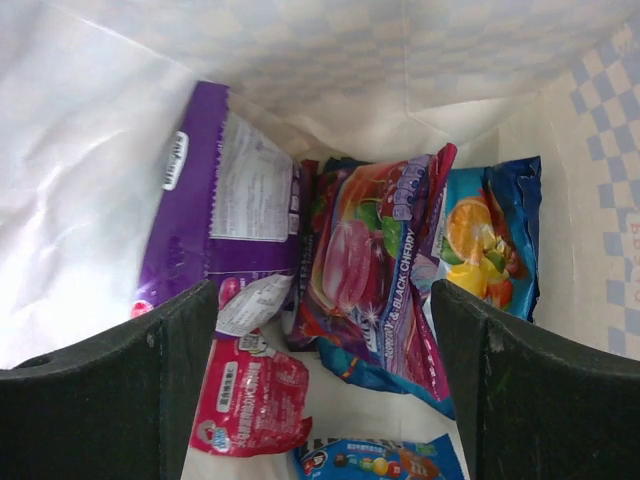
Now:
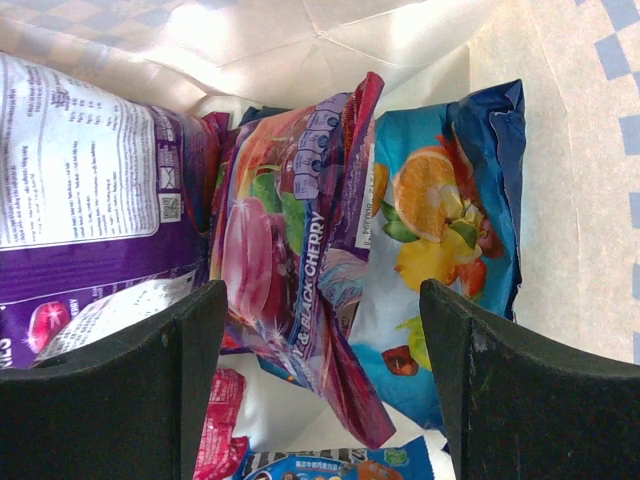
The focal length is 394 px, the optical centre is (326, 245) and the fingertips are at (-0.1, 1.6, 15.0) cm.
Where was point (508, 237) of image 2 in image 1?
[530, 263]
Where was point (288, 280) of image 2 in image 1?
[383, 276]
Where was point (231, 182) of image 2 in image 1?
[335, 209]
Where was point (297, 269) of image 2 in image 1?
[392, 268]
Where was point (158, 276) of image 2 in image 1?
[281, 272]
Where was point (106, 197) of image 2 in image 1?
[264, 211]
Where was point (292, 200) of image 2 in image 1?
[391, 221]
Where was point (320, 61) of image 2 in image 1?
[403, 132]
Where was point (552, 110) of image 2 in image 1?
[557, 177]
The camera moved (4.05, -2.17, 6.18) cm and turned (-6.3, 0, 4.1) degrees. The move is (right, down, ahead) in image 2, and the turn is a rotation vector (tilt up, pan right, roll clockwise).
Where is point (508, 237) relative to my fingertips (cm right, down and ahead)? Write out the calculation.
Match in image 1: (530, 263)
Lens distortion: small
With the camera's turn undone = (530, 263) rotated by (6.3, 0, -4.1) degrees = (530, 205)
Parallax in y = 205 − 237 = -32 px
Pixels from centre = 205 − 245 = -40 px
Depth = (focal length × move down − pixels from centre × move ahead) ÷ parallax = (394 × (-2.17) − (-40) × 6.18) ÷ (-32) = (-854.98 − (-247.2)) ÷ (-32) = -607.78 ÷ (-32) = 19.0 cm
Right of the camera = (x − centre x) × depth ÷ focal length = (508 − 326) × 19.0 ÷ 394 = 8.8 cm
Down from the camera = (y − centre y) × depth ÷ focal length = (237 − 245) × 19.0 ÷ 394 = -0.4 cm
From the fingertips = (right, down, depth) − fingertips = (8.8, -0.4, 19.0) − (-0.1, 1.6, 15.0) = (8.9, -2.0, 4.0) cm
Is that point where the fingertips would close? no
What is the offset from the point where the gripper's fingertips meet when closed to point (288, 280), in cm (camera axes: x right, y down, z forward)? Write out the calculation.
Match in image 1: (383, 276)
Lens distortion: small
With the camera's turn undone = (383, 276) rotated by (6.3, 0, -4.1) degrees = (383, 229)
Parallax in x = 383 − 288 = 95 px
Pixels from centre = 383 − 326 = 57 px
Depth = (focal length × move right − pixels from centre × move ahead) ÷ parallax = (394 × 4.05 − 57 × 6.18) ÷ 95 = (1595.7 − 352.26) ÷ 95 = 1243.44 ÷ 95 = 13.1 cm
Right of the camera = (x − centre x) × depth ÷ focal length = (288 − 326) × 13.1 ÷ 394 = -1.3 cm
Down from the camera = (y − centre y) × depth ÷ focal length = (280 − 245) × 13.1 ÷ 394 = 1.2 cm
From the fingertips = (right, down, depth) − fingertips = (-1.3, 1.2, 13.1) − (-0.1, 1.6, 15.0) = (-1.2, -0.4, -1.9) cm
Is that point where the fingertips would close? maybe
